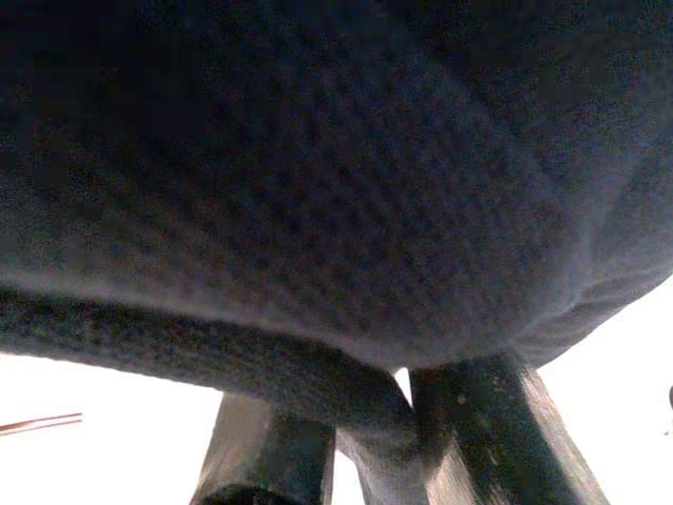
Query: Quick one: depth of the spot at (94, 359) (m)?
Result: 0.054 m
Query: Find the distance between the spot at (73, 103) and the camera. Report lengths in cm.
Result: 4.0 cm
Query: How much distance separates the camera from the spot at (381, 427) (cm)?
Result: 6.3 cm
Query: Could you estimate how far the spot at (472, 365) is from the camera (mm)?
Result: 64 mm
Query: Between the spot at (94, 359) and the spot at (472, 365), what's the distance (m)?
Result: 0.053 m
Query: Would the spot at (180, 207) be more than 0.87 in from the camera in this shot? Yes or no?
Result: yes
